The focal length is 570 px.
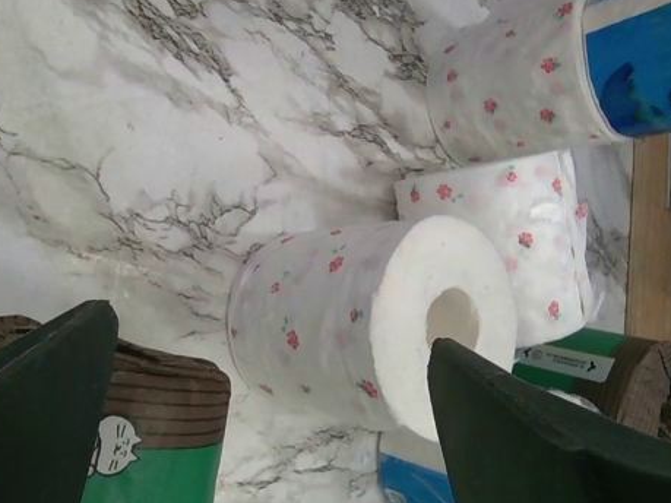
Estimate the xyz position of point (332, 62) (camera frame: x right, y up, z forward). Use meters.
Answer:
(-0.003, 0.126, 0.390)

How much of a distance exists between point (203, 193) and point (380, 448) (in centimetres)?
21.1

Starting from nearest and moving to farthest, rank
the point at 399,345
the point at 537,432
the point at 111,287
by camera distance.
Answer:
the point at 537,432 → the point at 399,345 → the point at 111,287

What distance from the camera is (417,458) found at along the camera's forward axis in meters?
0.36

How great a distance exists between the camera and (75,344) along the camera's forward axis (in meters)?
0.12

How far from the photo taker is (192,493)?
0.19 metres

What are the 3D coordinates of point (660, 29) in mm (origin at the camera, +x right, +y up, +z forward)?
(185, 126, 348)

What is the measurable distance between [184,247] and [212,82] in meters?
0.10

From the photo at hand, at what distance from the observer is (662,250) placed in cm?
73.5

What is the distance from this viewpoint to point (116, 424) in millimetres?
171

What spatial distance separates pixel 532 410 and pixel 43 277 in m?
0.23

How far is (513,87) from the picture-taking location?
0.41 metres

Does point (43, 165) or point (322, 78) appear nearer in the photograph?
point (43, 165)

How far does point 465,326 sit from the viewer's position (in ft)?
0.94

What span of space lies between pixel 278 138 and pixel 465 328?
161 mm

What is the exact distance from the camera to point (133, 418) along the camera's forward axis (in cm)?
17.4

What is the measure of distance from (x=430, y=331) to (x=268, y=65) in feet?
0.63

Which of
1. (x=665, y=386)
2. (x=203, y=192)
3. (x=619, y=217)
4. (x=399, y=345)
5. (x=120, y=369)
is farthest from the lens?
(x=619, y=217)

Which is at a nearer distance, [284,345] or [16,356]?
[16,356]

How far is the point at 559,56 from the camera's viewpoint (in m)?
0.38

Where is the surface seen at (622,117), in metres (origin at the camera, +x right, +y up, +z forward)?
(0.182, 0.085, 0.384)

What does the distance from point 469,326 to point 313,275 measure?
8.2cm

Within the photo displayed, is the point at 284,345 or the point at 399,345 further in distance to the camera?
the point at 284,345
